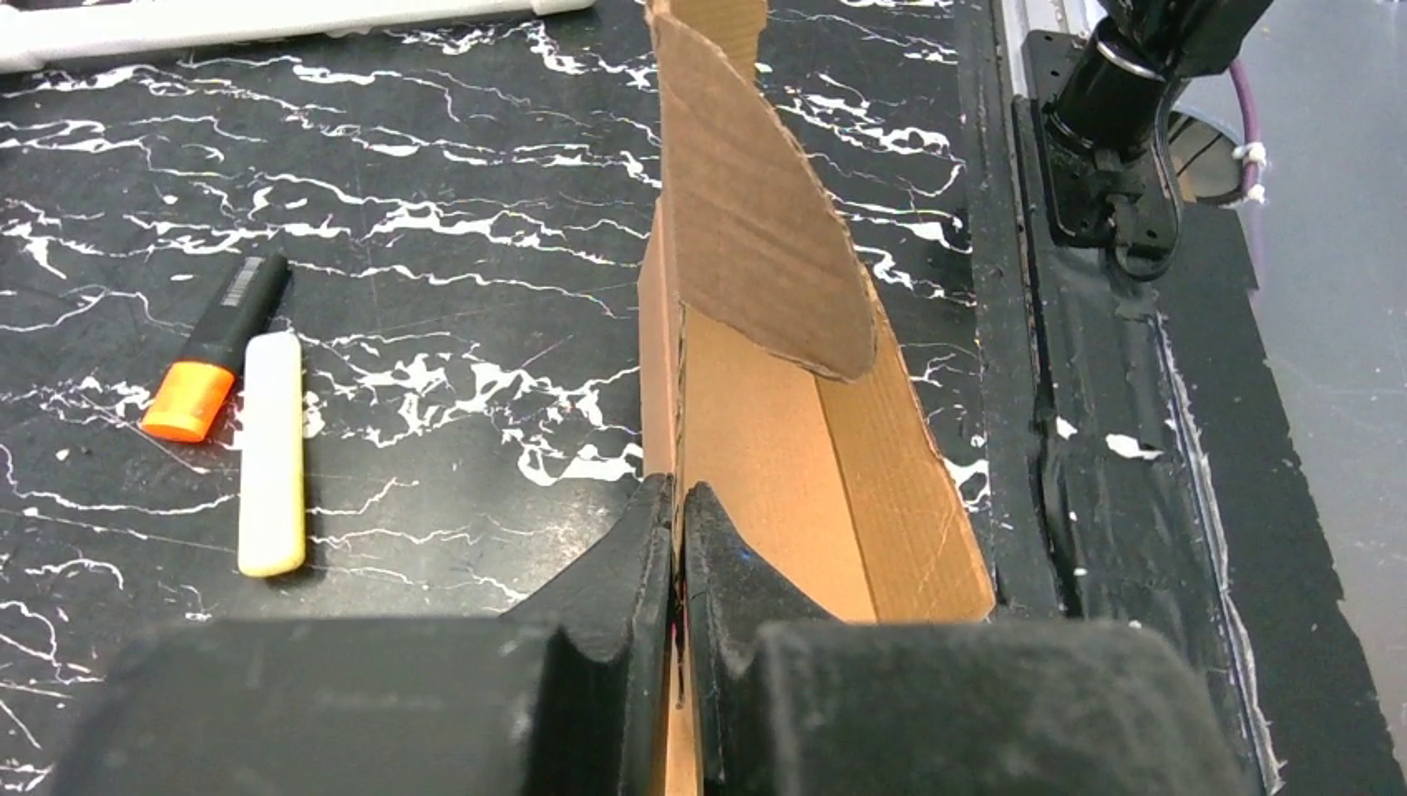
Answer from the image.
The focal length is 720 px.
Q1. Range to the yellow marker at x=271, y=438? In cm, please. A rough figure will do.
A1. 31 cm

